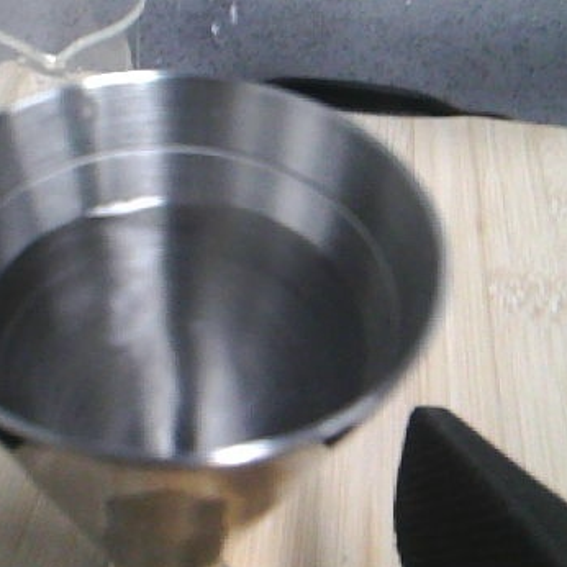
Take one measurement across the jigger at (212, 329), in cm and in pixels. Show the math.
Actual span: about 5.1 cm
Endpoints: (6, 445), (429, 209)
Apparent span = sqrt((429 - 6)^2 + (445 - 209)^2) = 484 px
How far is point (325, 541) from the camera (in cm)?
16.8
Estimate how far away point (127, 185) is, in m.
0.113
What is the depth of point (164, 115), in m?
0.109
